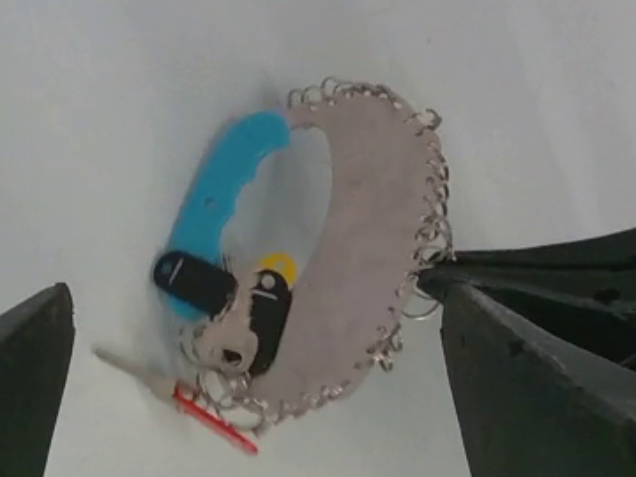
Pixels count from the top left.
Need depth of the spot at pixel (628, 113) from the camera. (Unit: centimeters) 60.4 cm.
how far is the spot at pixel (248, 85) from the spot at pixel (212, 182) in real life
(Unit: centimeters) 6.5 cm.
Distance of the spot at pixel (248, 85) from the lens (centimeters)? 38.5 cm.
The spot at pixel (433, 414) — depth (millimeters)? 439 mm.
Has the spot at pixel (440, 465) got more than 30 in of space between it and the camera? No.
